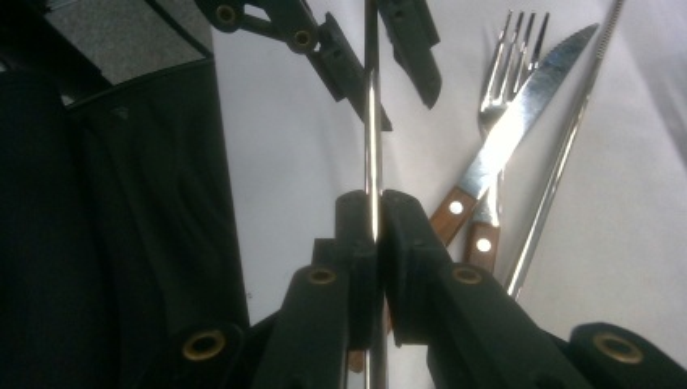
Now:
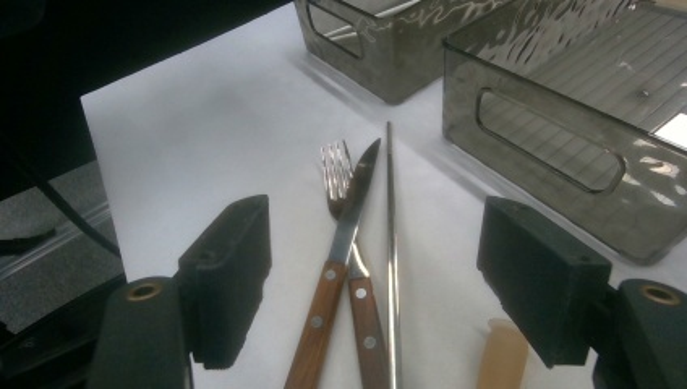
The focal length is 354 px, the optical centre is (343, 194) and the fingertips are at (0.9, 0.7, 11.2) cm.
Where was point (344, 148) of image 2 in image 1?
[541, 24]
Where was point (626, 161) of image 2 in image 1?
out of view
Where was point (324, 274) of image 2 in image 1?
[448, 204]
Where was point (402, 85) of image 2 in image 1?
out of view
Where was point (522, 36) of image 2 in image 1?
out of view
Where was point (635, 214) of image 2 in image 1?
out of view
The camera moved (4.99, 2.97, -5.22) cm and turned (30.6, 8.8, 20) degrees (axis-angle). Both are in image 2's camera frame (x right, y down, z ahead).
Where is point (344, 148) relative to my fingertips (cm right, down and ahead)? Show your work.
Match in image 1: (541, 24)
Lens distortion: small
Corrected for the turn = (541, 24) rotated by (-30.6, -8.8, -20) degrees = (429, 187)
Disparity in x = 429 - 344 = 85 px
Pixels from centre = 429 - 343 = 86 px
Depth = (focal length * move right - pixels from centre * move ahead) / disparity = (354 * 4.99 - 86 * (-5.22)) / 85 = (1766.46 - (-448.92)) / 85 = 2215.38 / 85 = 26.1 cm
Right of the camera = (x - centre x) * depth / focal length = (344 - 343) * 26.1 / 354 = 0.1 cm
Down from the camera = (y - centre y) * depth / focal length = (148 - 194) * 26.1 / 354 = -3.4 cm
Offset = (right, down, depth) - fingertips = (0.1, -3.4, 26.1) - (0.9, 0.7, 11.2) = (-0.8, -4.1, 14.9) cm
Would the fingertips close on that exact spot? no
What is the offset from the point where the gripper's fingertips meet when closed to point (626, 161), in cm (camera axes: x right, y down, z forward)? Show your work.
Match in image 1: out of view, so can't triangulate
Depth: about 15.5 cm
Right of the camera: about 12.6 cm
Down from the camera: about -1.5 cm
Offset = (right, down, depth) - fingertips = (12.6, -1.5, 15.5) - (0.9, 0.7, 11.2) = (11.7, -2.2, 4.3) cm
Would the fingertips close on that exact spot? no
